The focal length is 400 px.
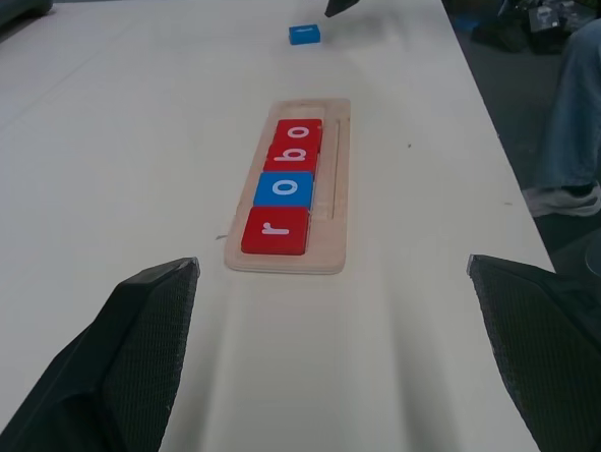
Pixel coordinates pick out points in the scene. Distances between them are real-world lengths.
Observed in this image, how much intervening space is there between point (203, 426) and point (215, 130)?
0.685 ft

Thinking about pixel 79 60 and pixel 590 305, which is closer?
pixel 590 305

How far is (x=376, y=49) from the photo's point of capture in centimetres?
38.6

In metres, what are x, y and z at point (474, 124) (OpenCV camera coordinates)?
(0.120, -0.070, 0.277)

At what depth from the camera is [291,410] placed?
0.14 m

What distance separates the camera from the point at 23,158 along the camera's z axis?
286 mm

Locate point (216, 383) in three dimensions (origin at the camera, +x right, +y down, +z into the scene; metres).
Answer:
(-0.033, 0.061, 0.154)

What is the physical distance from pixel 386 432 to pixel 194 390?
0.238ft

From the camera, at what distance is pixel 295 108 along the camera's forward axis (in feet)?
1.00

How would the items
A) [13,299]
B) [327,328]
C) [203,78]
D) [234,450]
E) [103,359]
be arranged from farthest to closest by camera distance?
[203,78]
[13,299]
[327,328]
[234,450]
[103,359]

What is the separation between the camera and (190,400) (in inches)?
5.89

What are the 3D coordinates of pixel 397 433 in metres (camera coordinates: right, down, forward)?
(0.033, 0.072, 0.136)

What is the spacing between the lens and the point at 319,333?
16.7 cm

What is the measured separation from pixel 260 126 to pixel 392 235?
0.14 meters

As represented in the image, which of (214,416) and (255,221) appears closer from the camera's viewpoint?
(214,416)

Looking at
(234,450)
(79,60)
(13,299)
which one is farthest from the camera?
(79,60)

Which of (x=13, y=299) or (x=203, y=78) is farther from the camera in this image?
(x=203, y=78)

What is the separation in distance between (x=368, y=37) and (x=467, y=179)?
242mm

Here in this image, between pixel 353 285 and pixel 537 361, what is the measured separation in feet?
0.36

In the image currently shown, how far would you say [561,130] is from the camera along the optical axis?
36.83 inches

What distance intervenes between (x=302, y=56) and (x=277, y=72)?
0.134ft

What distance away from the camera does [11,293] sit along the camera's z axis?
193 mm

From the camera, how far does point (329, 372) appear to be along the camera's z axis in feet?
0.51
